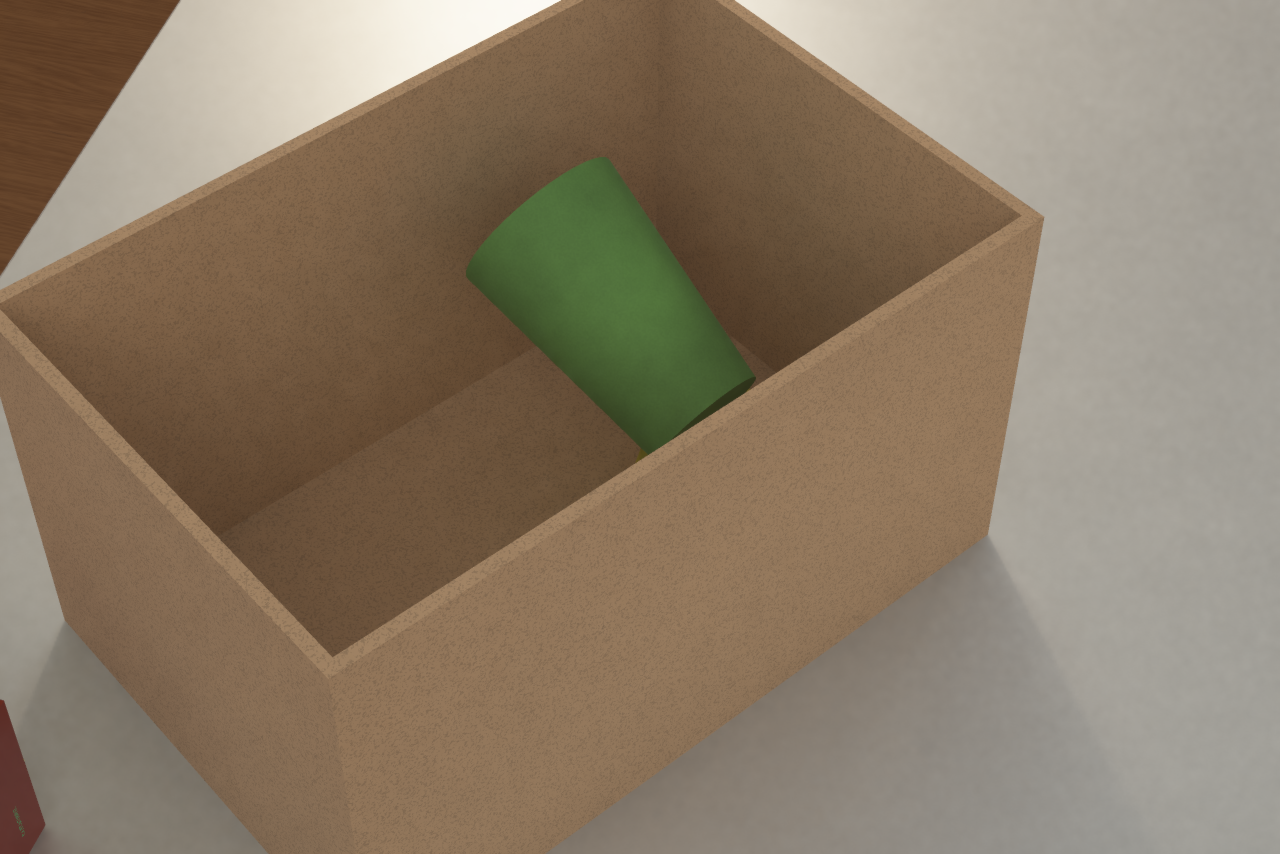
> What's the distance to the cup @ column 611, row 305 from the camera position? In millimeters, please. Answer in JSON.
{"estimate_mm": 841}
> What's the camera's distance to the spot at pixel column 493, row 405? In millimeters, please. Answer in JSON.
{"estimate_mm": 971}
> Between the spot at pixel column 833, row 440 and the spot at pixel column 1001, row 28, which is further from where the shot was taken? Answer in JSON.
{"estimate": "spot at pixel column 1001, row 28"}
